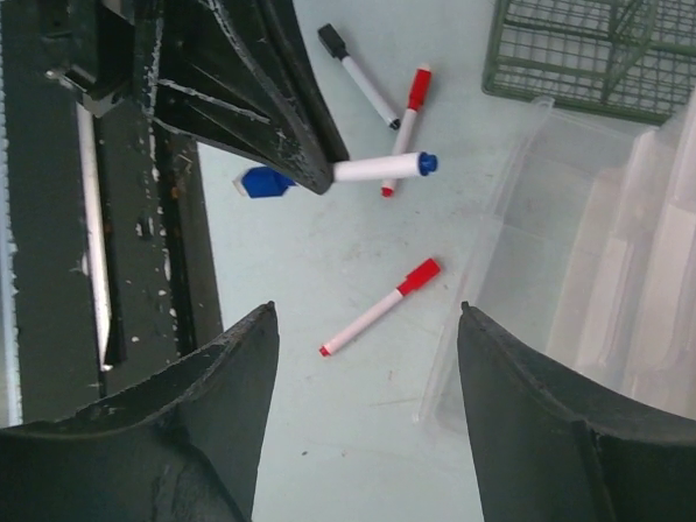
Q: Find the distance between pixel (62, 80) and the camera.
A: That's 42 cm.
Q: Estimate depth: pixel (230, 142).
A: It's about 22 cm away.
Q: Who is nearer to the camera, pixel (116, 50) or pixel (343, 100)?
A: I'd say pixel (116, 50).
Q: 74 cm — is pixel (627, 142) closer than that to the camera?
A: Yes.
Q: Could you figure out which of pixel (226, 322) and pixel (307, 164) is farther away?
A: It's pixel (226, 322).
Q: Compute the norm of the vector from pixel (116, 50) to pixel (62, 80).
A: That's roughly 28 cm.
